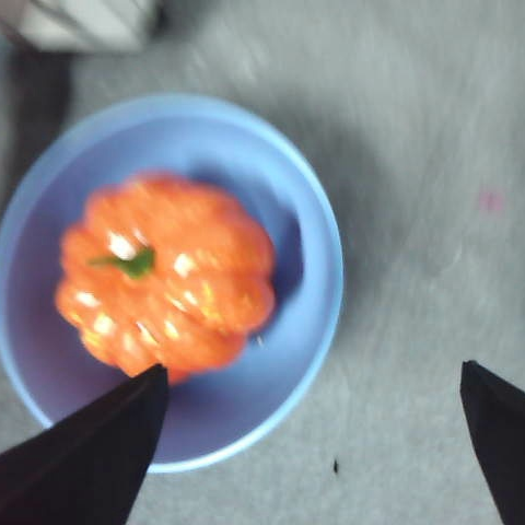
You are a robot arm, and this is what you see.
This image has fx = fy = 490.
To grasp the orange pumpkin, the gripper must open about 0.08 m.
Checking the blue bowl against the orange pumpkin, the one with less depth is the orange pumpkin.
